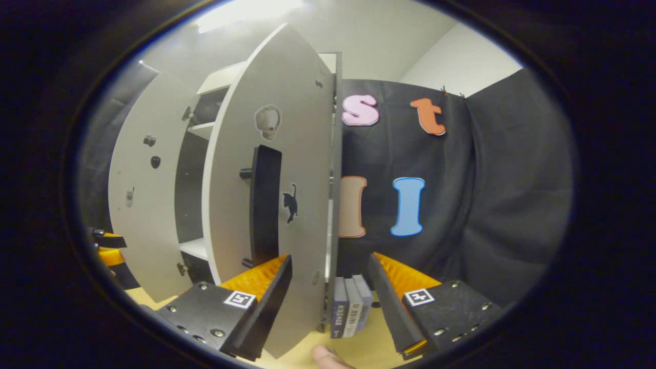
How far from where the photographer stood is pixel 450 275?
678mm

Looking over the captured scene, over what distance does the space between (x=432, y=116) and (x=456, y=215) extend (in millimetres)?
637

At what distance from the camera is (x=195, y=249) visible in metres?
0.373

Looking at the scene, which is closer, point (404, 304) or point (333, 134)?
point (404, 304)

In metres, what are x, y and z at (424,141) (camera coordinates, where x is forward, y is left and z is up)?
(0.717, -0.494, 0.273)

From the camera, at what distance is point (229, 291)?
62 mm

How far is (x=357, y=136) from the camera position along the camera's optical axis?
0.763 m

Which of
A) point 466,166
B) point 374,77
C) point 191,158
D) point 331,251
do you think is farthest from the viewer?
point 374,77

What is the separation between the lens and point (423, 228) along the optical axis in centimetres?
70.4

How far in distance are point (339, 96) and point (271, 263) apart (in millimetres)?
418

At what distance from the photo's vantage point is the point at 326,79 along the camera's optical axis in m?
0.331

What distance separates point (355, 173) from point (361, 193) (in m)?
0.110

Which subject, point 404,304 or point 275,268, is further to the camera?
point 275,268

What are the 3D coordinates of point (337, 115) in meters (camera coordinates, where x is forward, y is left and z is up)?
(0.353, -0.020, 0.196)

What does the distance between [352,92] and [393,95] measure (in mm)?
240

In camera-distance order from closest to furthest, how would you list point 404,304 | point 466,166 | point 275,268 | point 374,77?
point 404,304
point 275,268
point 466,166
point 374,77

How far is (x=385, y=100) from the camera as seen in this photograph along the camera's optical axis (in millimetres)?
759

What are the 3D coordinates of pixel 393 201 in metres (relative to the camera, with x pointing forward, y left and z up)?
(0.733, -0.306, -0.069)

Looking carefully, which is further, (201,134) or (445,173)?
(445,173)

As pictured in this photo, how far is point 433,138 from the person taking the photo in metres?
0.708

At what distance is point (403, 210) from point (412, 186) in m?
0.138

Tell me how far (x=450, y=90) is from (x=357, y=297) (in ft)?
4.909

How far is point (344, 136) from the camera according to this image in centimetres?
76.7
